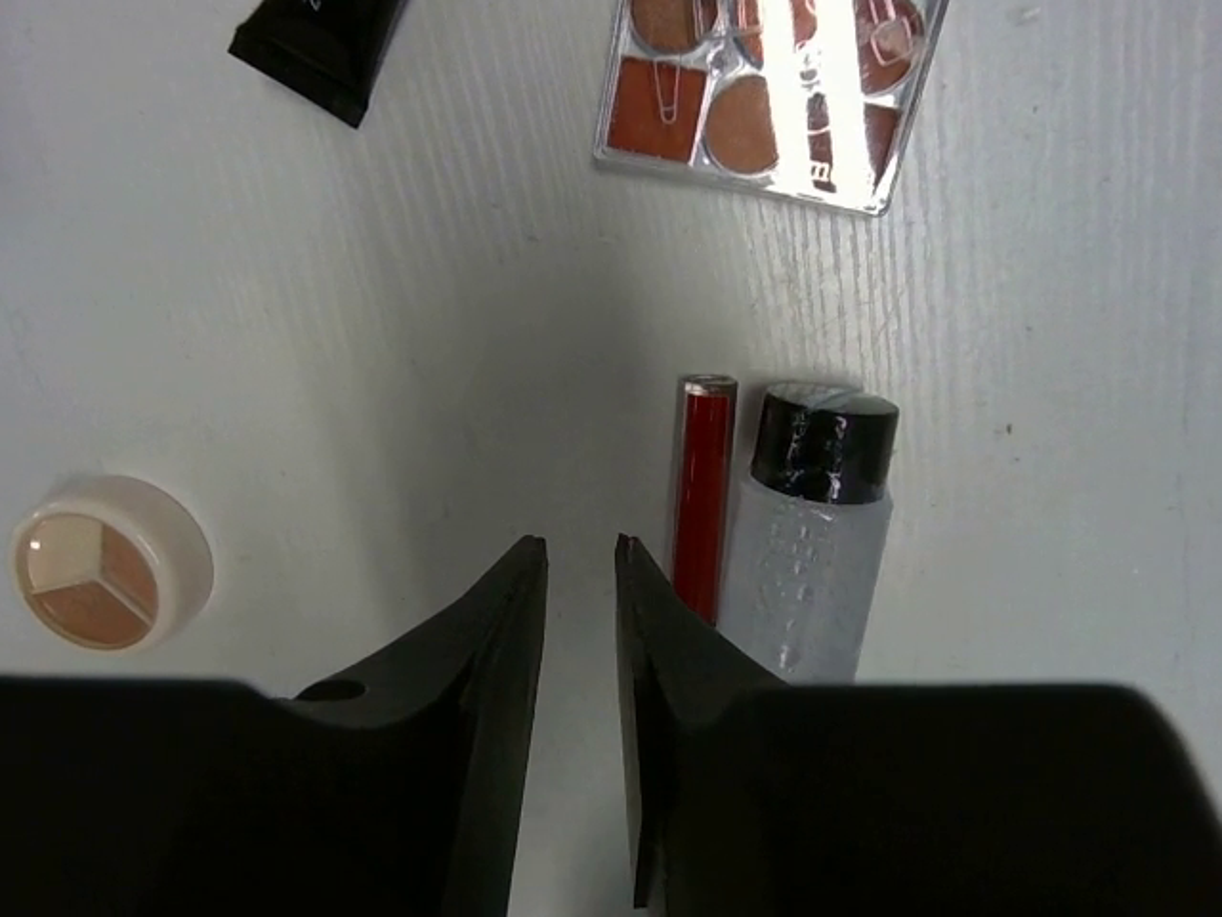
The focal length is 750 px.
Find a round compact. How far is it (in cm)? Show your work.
Location: (107, 562)
Edges: (50, 496), (173, 633)
Size in pixels = √((173 − 50)² + (633 − 496)²) = 184 px
Physical size ≈ 4.8 cm
Distance = focal length × physical size ÷ size in pixels = 750 × 4.8 ÷ 184 = 19.6 cm
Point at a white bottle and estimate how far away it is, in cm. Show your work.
Location: (812, 516)
Edges: (736, 518), (883, 548)
Size in pixels = √((883 − 736)² + (548 − 518)²) = 150 px
Physical size ≈ 3.3 cm
Distance = focal length × physical size ÷ size in pixels = 750 × 3.3 ÷ 150 = 16.5 cm
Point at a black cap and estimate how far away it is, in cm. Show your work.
Location: (825, 440)
Edges: (758, 431), (891, 456)
Size in pixels = √((891 − 758)² + (456 − 431)²) = 135 px
Physical size ≈ 2.9 cm
Distance = focal length × physical size ÷ size in pixels = 750 × 2.9 ÷ 135 = 16.1 cm
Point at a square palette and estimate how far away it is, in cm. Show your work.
Location: (770, 96)
Edges: (613, 52), (914, 108)
Size in pixels = √((914 − 613)² + (108 − 52)²) = 306 px
Physical size ≈ 6.5 cm
Distance = focal length × physical size ÷ size in pixels = 750 × 6.5 ÷ 306 = 15.9 cm
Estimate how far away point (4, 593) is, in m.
0.225
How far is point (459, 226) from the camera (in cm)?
17.8
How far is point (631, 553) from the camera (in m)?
0.135
